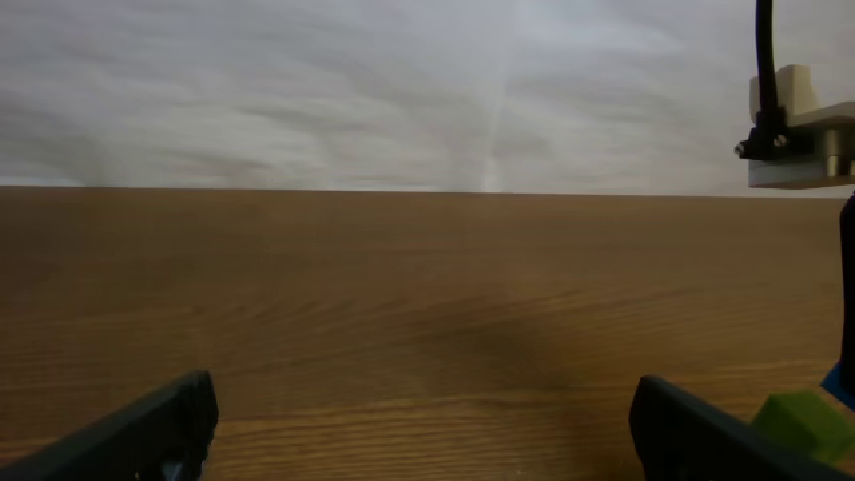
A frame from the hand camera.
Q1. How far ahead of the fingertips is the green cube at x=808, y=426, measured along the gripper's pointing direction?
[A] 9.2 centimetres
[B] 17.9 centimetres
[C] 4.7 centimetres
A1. [A] 9.2 centimetres

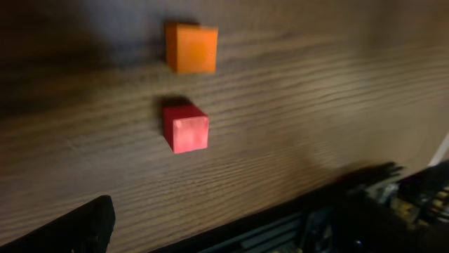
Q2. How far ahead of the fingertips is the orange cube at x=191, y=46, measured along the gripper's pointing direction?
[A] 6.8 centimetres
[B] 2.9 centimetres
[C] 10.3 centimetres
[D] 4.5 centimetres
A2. [A] 6.8 centimetres

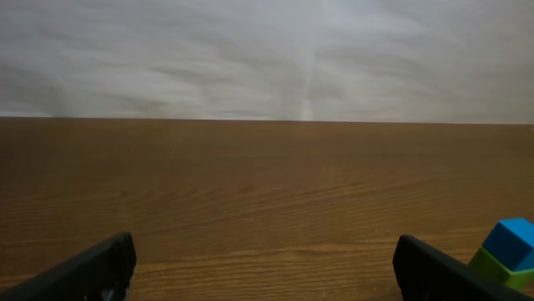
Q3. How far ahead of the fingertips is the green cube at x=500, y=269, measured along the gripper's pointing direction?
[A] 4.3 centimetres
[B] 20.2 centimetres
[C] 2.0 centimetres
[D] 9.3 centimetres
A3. [D] 9.3 centimetres

